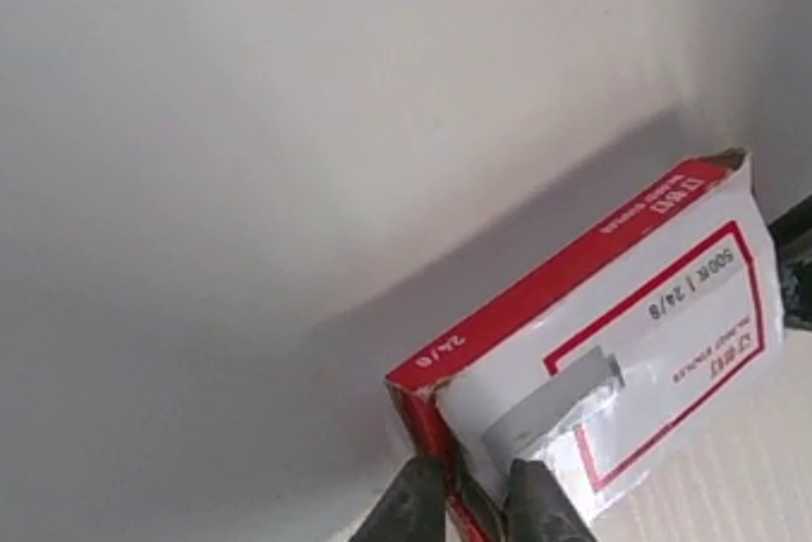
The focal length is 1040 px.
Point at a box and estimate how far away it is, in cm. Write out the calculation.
Location: (568, 380)
Opposite edges: (543, 264), (671, 444)
Size in the image = sqrt((671 - 543)^2 + (444 - 264)^2) = 221 px
Real size: about 3.5 cm
Depth = focal length * real size / size in the image = 1040 * 3.5 / 221 = 16.5 cm
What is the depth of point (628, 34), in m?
0.173
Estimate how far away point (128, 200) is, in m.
0.130
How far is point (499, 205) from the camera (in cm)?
16.2
